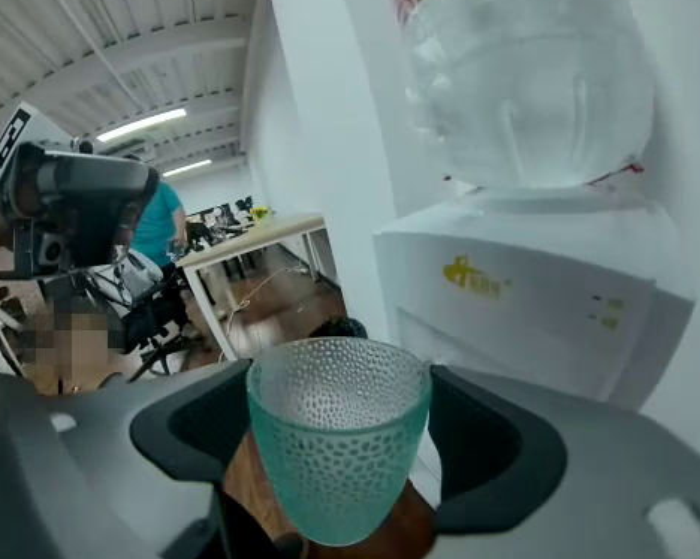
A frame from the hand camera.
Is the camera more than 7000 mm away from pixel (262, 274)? No
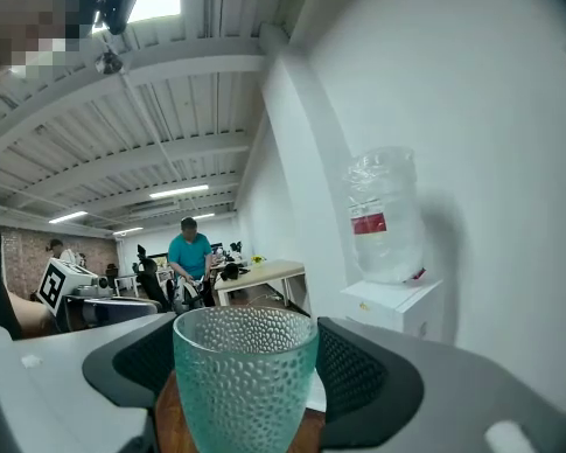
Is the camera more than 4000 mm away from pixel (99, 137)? No
